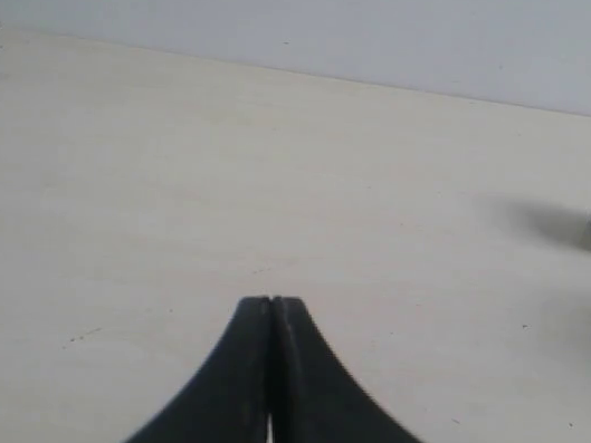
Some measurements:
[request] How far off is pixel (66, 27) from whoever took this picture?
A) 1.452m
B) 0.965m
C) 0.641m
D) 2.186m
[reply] C
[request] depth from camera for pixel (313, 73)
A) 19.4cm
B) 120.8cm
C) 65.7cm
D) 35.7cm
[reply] C
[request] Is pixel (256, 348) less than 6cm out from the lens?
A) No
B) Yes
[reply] A
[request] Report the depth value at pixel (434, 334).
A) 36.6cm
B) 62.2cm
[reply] A
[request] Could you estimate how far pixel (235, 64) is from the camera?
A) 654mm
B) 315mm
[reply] A
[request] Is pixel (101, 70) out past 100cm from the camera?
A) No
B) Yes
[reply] A
